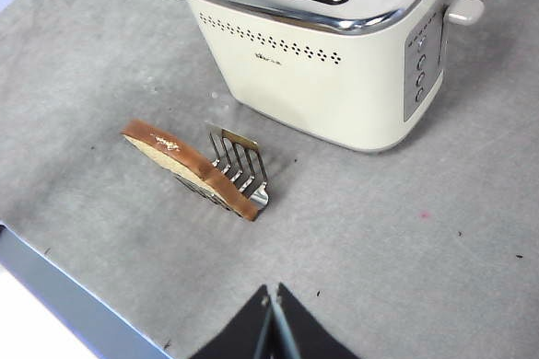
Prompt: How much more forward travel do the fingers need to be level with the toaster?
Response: 273 millimetres

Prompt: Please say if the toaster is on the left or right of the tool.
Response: Right

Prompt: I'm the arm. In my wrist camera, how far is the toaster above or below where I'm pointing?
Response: Up 60 millimetres

